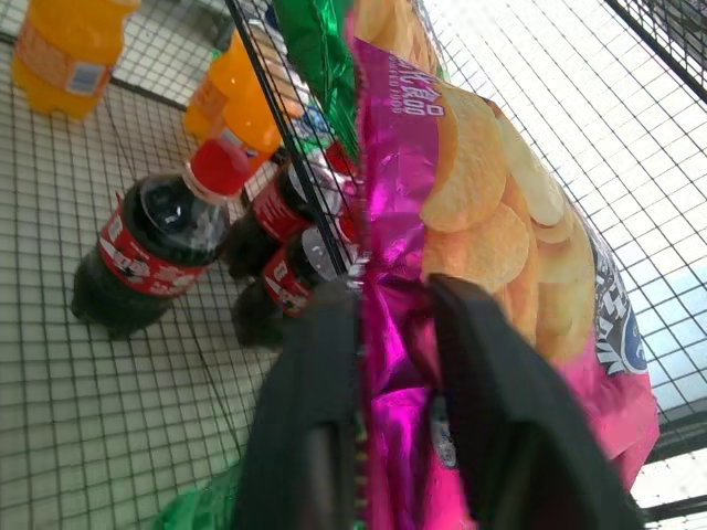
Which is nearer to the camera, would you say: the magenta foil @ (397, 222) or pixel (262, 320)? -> The magenta foil @ (397, 222)
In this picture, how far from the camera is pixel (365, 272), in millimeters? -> 102mm
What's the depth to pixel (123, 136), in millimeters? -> 400mm
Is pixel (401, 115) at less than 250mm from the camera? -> Yes
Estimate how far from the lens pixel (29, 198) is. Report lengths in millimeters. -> 302mm
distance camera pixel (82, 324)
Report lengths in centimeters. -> 27.9cm
